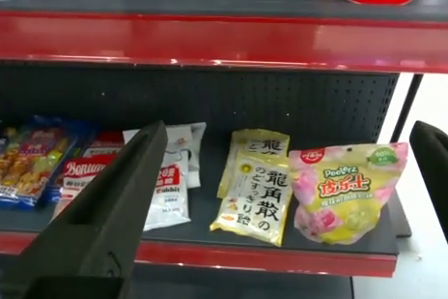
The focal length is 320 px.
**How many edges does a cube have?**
Twelve edges

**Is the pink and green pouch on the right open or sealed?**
It looks sealed.

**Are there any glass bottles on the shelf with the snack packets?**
No, I don't see any glass bottles there.

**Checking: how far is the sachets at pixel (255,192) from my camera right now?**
62 centimeters

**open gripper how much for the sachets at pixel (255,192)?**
12 centimeters

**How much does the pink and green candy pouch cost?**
I can't tell its price from the photo.

